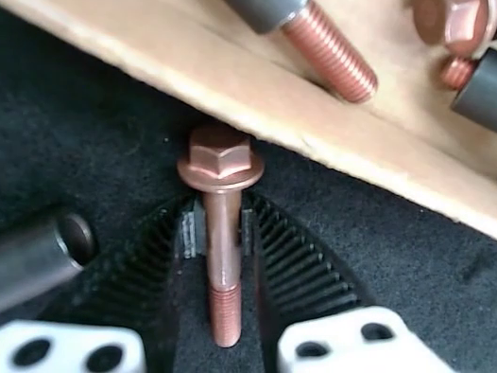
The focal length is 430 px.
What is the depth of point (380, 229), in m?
0.14
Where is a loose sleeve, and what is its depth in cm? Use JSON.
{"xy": [18, 264], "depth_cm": 11.6}
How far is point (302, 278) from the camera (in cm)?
9.3
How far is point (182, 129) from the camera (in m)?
0.12
